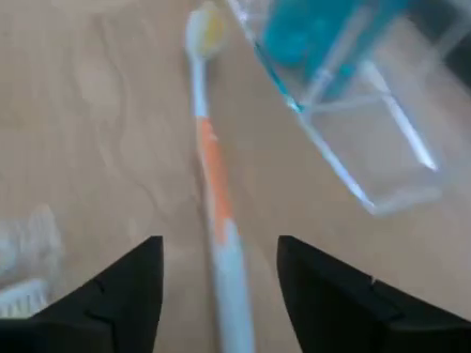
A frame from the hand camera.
Q1. How far off are the gripper fingertips from the toothbrush at x=204, y=21, in centimetres? No need to be exact. Digits only.
A1. 13

